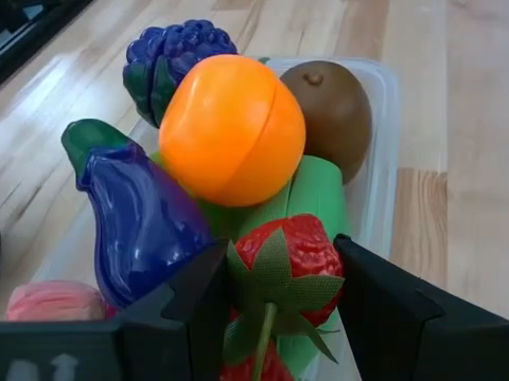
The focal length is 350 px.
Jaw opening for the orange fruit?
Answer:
5.0cm
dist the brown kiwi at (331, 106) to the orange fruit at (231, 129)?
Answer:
5.5cm
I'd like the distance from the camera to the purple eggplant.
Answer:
9.8cm
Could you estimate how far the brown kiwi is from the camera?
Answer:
14.2cm
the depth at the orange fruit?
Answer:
10.7cm
